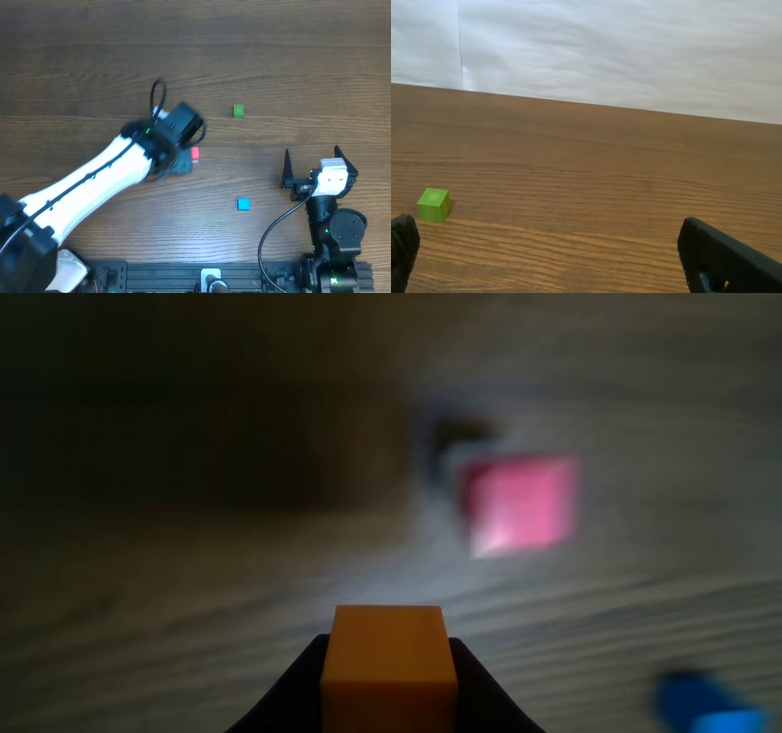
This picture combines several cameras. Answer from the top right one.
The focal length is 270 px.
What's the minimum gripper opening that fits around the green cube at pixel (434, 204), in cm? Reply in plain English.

Side to side, the width of the green cube at pixel (434, 204) is about 3.4 cm.

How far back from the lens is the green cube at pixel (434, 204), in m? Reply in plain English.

From where the picture was taken, the green cube at pixel (434, 204) is about 0.292 m away.

